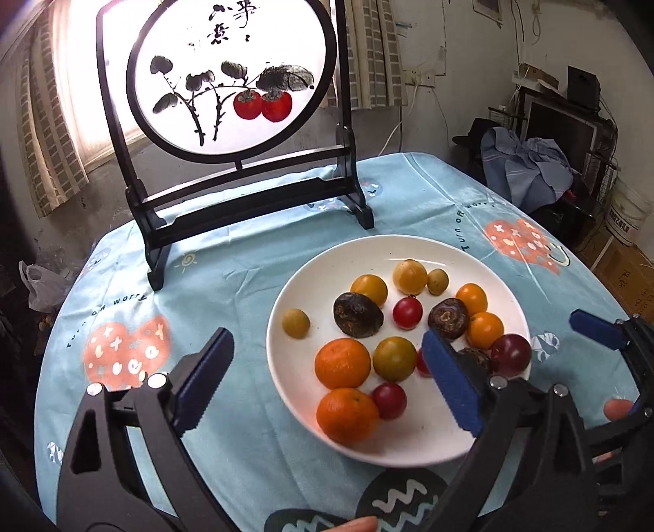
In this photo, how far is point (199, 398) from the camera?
0.237ft

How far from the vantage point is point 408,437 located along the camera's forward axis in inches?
6.13

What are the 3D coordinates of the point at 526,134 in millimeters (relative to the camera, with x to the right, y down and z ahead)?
(1133, -713, 953)

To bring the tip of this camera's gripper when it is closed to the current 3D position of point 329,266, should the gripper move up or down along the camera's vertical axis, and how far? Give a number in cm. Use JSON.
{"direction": "up", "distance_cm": 2.7}

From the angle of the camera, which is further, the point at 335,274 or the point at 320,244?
the point at 320,244

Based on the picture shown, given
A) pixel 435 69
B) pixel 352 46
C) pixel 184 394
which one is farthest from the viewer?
pixel 435 69

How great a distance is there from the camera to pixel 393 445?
14.8 cm

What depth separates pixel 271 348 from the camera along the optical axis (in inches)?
8.01

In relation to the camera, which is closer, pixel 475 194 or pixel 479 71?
pixel 475 194

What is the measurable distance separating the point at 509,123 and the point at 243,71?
136.7 centimetres

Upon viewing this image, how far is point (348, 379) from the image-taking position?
17.4 centimetres

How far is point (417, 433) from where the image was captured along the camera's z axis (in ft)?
0.519

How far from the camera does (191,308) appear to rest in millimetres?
276

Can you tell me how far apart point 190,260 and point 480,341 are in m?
0.394

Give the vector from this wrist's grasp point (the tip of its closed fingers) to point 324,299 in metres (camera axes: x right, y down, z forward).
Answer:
(-0.002, 0.008, 0.141)

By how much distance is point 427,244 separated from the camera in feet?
0.977

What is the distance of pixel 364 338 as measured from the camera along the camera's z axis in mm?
237

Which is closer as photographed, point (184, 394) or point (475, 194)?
point (184, 394)

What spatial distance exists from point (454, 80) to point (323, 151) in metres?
1.111

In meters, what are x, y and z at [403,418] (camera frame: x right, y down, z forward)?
(0.063, 0.132, 0.171)

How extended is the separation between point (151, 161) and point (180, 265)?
73.0 cm

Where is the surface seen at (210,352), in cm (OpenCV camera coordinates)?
(-4.7, 3.7, 8.9)

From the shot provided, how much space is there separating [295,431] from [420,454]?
103 millimetres

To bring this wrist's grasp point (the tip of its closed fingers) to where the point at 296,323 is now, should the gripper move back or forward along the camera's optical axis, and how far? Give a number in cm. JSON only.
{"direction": "forward", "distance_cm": 9.9}

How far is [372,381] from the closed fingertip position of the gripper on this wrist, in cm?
10.4

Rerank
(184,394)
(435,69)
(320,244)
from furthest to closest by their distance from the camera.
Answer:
(435,69), (320,244), (184,394)

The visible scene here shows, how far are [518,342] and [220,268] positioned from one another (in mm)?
358
